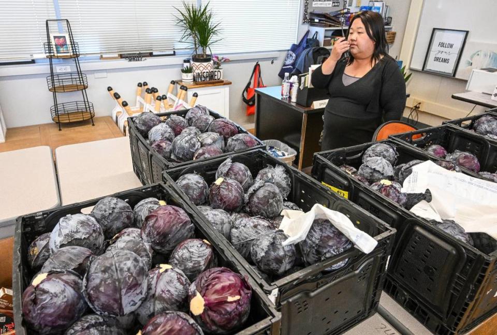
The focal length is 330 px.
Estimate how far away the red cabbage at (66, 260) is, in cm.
74.3
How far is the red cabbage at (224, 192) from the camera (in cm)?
107.2
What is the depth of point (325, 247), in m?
0.809
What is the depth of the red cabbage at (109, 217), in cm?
94.9
